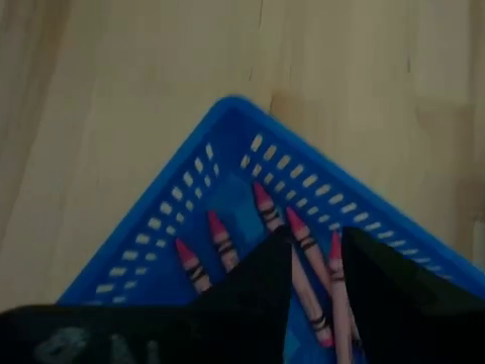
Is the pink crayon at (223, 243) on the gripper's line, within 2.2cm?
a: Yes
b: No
b: No
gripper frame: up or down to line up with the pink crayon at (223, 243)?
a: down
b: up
a: down
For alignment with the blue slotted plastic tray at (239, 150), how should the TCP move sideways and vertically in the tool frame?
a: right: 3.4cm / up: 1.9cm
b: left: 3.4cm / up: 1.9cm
b: left: 3.4cm / up: 1.9cm
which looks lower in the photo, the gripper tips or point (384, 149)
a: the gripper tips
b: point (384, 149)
a: the gripper tips
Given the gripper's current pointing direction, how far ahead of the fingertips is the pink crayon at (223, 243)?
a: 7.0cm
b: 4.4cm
b: 4.4cm
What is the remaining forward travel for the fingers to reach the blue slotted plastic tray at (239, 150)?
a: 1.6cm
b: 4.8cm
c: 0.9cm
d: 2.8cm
b: 4.8cm
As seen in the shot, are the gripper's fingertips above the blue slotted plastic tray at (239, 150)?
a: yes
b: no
b: no
